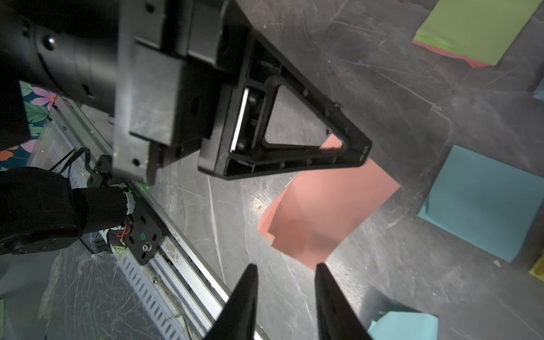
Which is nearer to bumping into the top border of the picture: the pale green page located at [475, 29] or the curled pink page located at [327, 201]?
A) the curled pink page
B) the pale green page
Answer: B)
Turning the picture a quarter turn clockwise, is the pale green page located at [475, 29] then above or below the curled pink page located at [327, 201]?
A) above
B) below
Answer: B)
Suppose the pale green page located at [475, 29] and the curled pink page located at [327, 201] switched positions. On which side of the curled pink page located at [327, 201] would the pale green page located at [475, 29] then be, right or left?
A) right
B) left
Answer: B)
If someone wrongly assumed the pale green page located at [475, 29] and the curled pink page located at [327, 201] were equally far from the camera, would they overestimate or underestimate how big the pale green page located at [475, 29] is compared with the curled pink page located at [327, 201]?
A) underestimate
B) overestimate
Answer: A)
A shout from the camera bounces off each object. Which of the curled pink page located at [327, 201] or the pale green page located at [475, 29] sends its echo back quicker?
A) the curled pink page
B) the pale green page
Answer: A)
